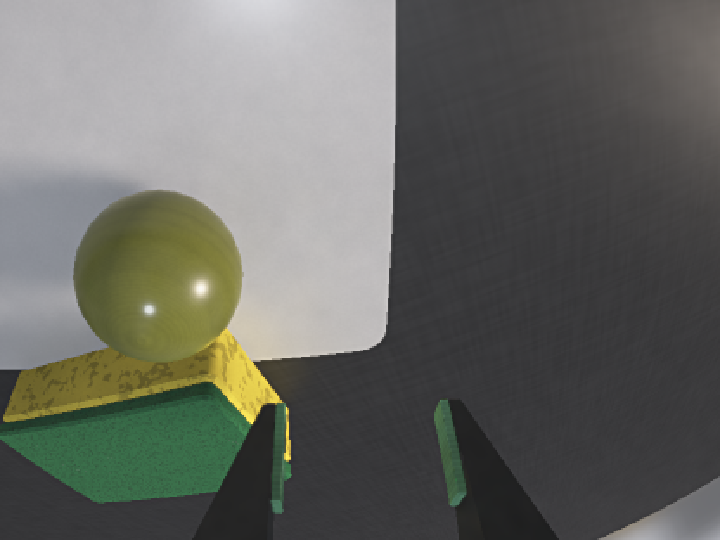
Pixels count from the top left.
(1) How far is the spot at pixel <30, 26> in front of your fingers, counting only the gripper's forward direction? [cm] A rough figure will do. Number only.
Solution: 3
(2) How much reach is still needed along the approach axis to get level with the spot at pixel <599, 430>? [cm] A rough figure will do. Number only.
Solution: 5
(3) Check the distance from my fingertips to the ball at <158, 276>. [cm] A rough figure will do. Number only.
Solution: 6
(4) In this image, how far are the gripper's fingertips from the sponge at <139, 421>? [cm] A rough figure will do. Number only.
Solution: 6
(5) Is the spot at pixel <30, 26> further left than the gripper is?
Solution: Yes
